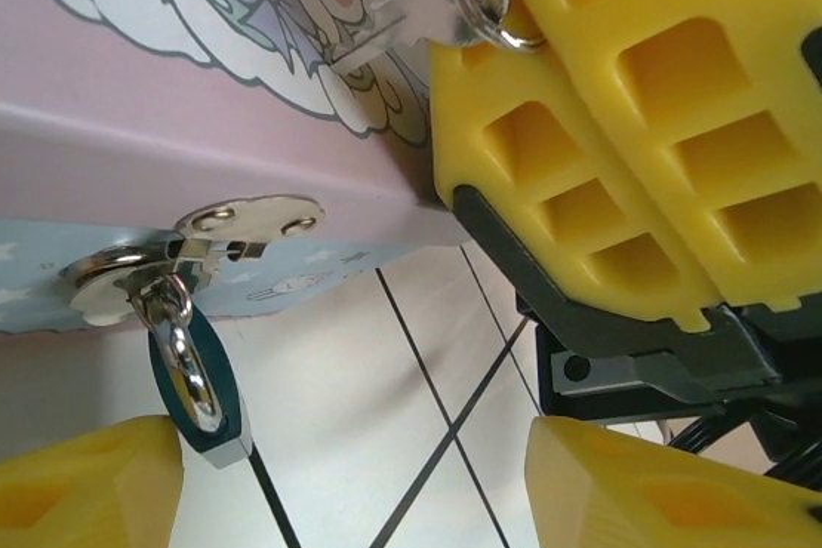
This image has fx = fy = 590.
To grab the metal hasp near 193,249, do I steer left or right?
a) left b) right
a)
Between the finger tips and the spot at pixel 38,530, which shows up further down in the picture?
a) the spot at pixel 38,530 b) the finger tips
a)
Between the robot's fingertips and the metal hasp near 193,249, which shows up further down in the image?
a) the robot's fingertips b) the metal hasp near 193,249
a)
